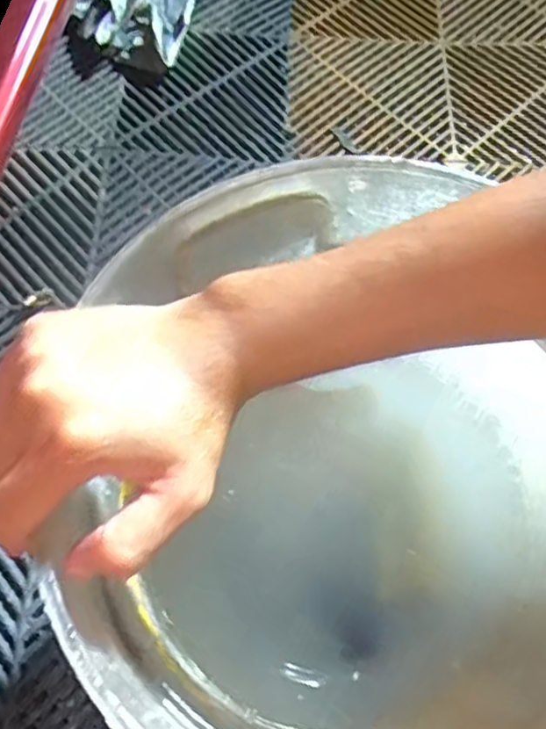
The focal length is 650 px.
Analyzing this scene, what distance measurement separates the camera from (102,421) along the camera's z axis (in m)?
0.25

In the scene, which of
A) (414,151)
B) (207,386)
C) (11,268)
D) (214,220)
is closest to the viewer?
(207,386)

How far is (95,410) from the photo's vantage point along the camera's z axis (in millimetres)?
256

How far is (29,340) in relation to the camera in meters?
0.27

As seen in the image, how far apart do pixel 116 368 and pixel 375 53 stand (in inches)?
26.56

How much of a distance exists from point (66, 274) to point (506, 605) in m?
0.51

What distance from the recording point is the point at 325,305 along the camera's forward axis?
278 mm

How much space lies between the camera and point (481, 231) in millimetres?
270

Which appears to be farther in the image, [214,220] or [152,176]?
[152,176]

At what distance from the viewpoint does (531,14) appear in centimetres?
79.6

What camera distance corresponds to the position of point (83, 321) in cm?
28.7

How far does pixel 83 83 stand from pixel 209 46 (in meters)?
0.15

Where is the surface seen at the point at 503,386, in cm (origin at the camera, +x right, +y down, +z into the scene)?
(16.6, 1.5, 46.6)

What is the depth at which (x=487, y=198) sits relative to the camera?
285 mm

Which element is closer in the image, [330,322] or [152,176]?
[330,322]

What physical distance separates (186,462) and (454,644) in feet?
1.02

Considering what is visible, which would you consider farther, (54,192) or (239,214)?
(54,192)

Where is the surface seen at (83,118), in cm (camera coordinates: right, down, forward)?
(-21.2, -27.7, 73.7)

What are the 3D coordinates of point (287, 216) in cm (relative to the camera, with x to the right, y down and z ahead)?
(0.8, -8.6, 37.6)

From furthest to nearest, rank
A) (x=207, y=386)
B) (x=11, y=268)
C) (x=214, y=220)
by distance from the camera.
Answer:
(x=11, y=268), (x=214, y=220), (x=207, y=386)

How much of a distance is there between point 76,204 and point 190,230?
1.297 feet

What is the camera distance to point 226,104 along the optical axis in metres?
0.76

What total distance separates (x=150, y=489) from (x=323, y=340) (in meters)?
0.10
